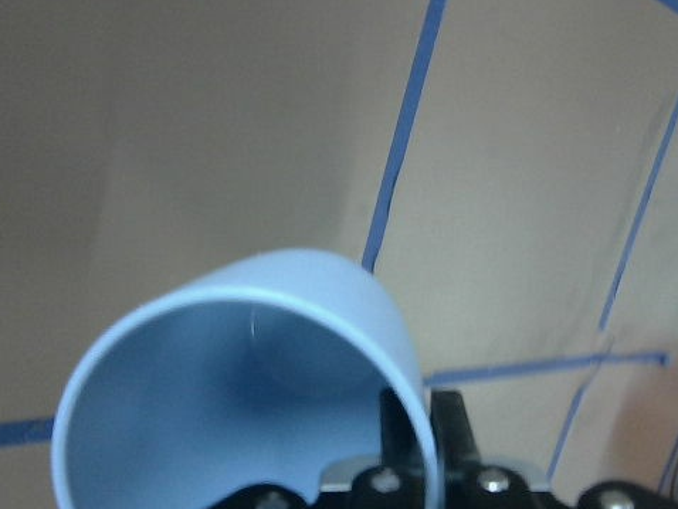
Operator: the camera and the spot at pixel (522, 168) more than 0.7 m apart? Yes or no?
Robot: no
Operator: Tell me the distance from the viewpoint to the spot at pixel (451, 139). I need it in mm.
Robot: 289 mm
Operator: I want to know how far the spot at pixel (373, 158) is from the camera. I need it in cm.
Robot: 26.6 cm
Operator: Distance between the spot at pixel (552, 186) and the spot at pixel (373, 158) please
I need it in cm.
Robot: 12.8 cm
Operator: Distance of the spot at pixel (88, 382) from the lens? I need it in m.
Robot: 0.138 m
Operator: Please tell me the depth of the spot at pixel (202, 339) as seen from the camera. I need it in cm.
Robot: 19.5 cm
